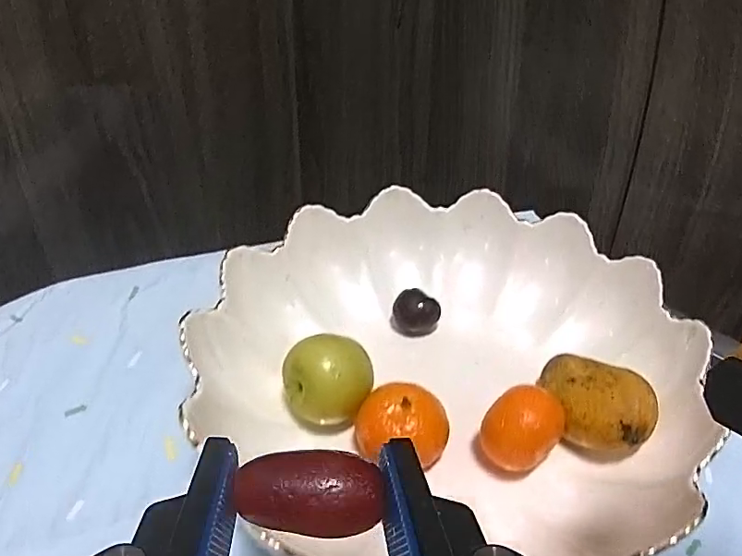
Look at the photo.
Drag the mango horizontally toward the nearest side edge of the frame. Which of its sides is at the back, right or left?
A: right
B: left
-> B
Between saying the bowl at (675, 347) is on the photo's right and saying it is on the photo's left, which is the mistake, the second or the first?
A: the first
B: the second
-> B
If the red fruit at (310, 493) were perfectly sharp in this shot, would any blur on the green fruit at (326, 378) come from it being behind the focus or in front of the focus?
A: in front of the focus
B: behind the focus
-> B
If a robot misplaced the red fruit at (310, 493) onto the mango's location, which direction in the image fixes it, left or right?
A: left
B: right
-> A
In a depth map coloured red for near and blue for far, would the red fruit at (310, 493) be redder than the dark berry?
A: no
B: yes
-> B
